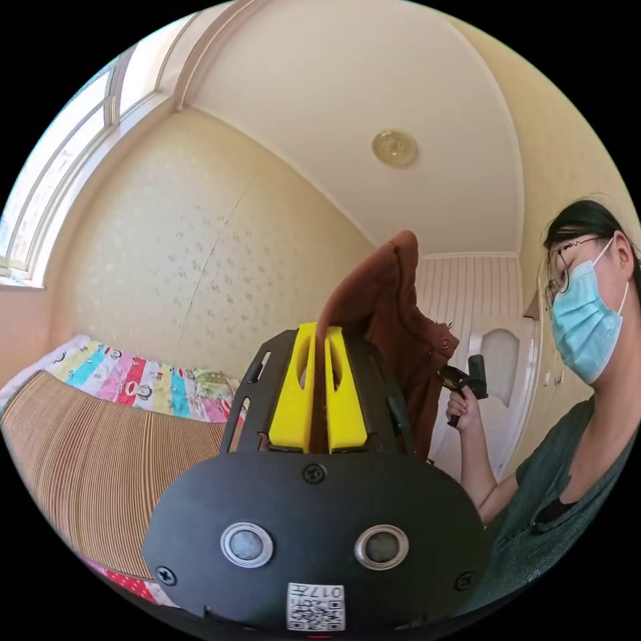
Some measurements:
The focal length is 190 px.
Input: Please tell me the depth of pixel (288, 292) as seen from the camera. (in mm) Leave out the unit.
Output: 2478
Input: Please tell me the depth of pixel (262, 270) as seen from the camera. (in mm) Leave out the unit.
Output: 2213
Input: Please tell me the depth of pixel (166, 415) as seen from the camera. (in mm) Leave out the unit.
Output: 924
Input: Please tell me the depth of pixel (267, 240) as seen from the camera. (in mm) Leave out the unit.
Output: 2195
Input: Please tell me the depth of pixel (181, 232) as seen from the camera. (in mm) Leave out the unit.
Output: 1541
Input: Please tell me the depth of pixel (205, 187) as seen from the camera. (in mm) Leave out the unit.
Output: 1570
